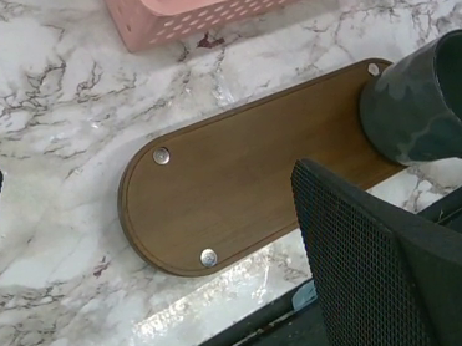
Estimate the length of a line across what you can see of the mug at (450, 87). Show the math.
Physical size ≈ 9.3 cm
Edges: (449, 156), (451, 31)
Apparent size = √((451 − 449)² + (156 − 31)²) = 125 px
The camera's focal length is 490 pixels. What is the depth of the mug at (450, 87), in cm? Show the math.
Distance = focal length × physical size / apparent size = 490 × 9.3 / 125 = 36.5 cm
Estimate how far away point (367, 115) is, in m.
0.402
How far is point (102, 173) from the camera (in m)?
0.352
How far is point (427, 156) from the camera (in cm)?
37.9
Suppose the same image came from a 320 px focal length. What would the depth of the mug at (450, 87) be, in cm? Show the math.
Distance = focal length × physical size / apparent size = 320 × 9.3 / 125 = 23.8 cm
